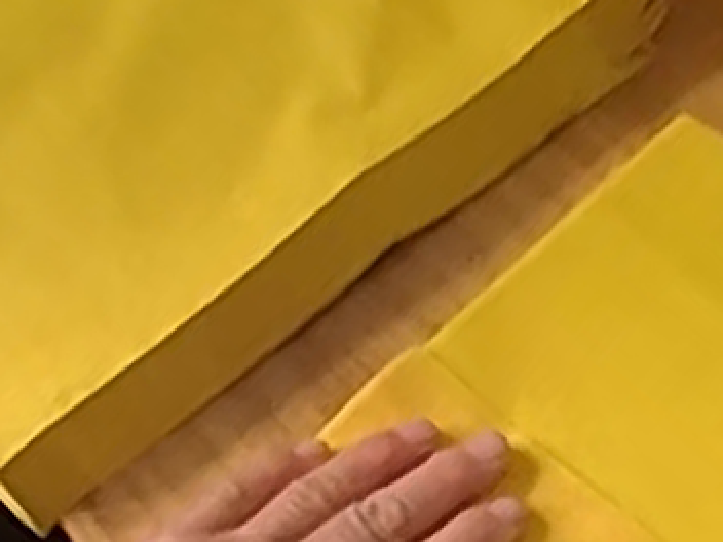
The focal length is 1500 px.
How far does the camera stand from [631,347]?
480 mm

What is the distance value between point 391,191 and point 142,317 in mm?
94

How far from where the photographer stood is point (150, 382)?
0.468 m

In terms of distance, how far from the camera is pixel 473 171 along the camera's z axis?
0.516m

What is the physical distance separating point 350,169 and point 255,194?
0.105 ft

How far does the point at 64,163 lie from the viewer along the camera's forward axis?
497mm

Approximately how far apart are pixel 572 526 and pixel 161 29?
22.3cm

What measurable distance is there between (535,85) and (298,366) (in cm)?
12.9

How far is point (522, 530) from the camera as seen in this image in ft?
1.464

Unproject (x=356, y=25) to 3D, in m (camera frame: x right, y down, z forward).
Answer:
(-0.002, -0.087, 0.529)

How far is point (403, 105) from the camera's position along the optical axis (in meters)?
0.508

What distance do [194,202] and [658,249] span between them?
0.499 ft

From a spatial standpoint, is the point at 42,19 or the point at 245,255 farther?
the point at 42,19

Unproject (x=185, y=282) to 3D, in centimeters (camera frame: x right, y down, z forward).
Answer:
(-5.6, 0.4, 47.3)

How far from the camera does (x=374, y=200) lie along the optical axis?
0.496 meters

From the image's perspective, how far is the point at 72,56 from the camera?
0.522 metres

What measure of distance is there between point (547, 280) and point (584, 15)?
99mm

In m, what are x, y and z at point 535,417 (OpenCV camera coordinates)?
(0.053, 0.045, 0.471)

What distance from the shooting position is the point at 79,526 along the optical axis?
46.3 cm

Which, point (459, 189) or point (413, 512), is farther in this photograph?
point (459, 189)
